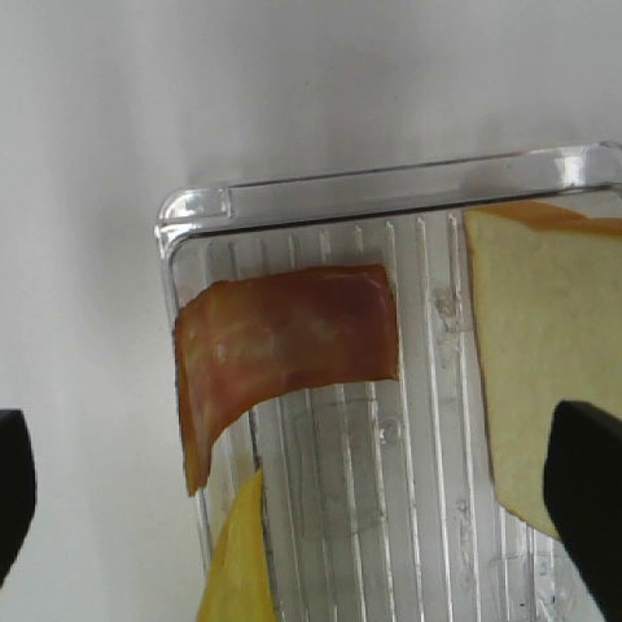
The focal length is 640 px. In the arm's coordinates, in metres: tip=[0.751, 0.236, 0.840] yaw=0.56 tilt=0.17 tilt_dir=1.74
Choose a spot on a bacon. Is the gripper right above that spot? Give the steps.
Bacon: at (258, 340)
Going straight down, the gripper lands at: (264, 314)
Gap right in the image ~ -0.002 m
Gap up in the image ~ -0.009 m
Image right, in the arm's axes = (cos(yaw), sin(yaw)) = (cos(0.56), sin(0.56)) = (0.847, 0.531)
Image up, in the arm's axes = (-sin(yaw), cos(yaw)) = (-0.531, 0.847)
Move = gap right * image right + gap up * image up = -0.002 * (0.847, 0.531) + (-0.009) * (-0.531, 0.847) = (0.003, -0.009) m
New position = tip + move = (0.751, 0.236) + (0.003, -0.009) = (0.754, 0.227) m
Length of the move = sqrt(0.003**2 + (-0.009)**2) = 0.009 m
Lined up (within 0.02 m)? 0.009 < 0.02, so yes
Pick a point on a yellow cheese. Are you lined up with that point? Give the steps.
Yellow cheese: at (237, 592)
Going straight down, the gripper lands at: (264, 314)
Gap right in the image ~ -0.009 m
Gap up in the image ~ -0.080 m
Image right, in the arm's axes = (cos(yaw), sin(yaw)) = (cos(0.56), sin(0.56)) = (0.847, 0.531)
Image up, in the arm's axes = (-sin(yaw), cos(yaw)) = (-0.531, 0.847)
Move = gap right * image right + gap up * image up = -0.009 * (0.847, 0.531) + (-0.080) * (-0.531, 0.847) = (0.035, -0.073) m
New position = tip + move = (0.751, 0.236) + (0.035, -0.073) = (0.786, 0.163) m
Length of the move = sqrt(0.035**2 + (-0.073)**2) = 0.081 m
Lined up (within 0.02 m)? 0.081 >= 0.02, so no
